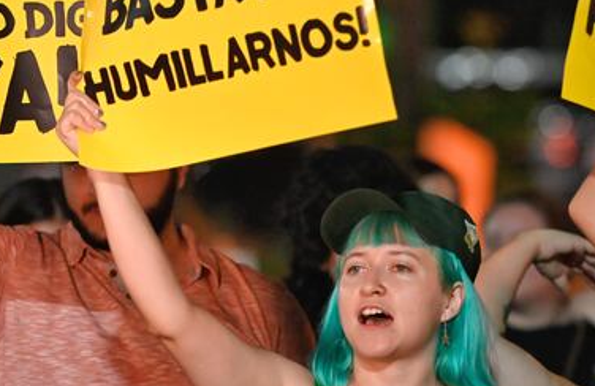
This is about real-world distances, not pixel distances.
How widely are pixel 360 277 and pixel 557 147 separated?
37.0m

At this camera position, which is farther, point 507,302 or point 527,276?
point 527,276

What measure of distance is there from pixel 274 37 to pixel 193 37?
16 centimetres

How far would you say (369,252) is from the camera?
797 cm

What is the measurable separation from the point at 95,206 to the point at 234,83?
2.54 feet

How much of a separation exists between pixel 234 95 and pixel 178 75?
0.12 m

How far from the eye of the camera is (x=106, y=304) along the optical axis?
8.40 meters

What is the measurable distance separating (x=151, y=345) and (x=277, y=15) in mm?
819

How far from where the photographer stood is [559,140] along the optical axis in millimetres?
45616

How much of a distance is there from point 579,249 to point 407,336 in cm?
182

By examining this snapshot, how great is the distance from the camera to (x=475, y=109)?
4139 centimetres

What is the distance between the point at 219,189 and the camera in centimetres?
1319

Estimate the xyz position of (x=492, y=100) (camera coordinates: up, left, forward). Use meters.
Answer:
(1.02, -2.15, 43.93)

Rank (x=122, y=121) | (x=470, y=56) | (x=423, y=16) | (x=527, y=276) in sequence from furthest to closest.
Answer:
(x=470, y=56), (x=423, y=16), (x=527, y=276), (x=122, y=121)

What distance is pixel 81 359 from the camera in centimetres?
824

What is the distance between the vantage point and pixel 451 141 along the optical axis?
98.0ft

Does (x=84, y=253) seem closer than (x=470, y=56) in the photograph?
Yes

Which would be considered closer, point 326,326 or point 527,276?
point 326,326

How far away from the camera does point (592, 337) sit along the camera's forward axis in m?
12.6

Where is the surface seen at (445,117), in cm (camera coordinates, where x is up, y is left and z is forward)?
(72, -141, 3814)

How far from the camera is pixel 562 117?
47.7 metres

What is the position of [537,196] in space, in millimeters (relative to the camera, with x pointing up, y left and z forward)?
(-14, -853, 14224)

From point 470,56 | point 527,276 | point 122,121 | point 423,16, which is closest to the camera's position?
point 122,121
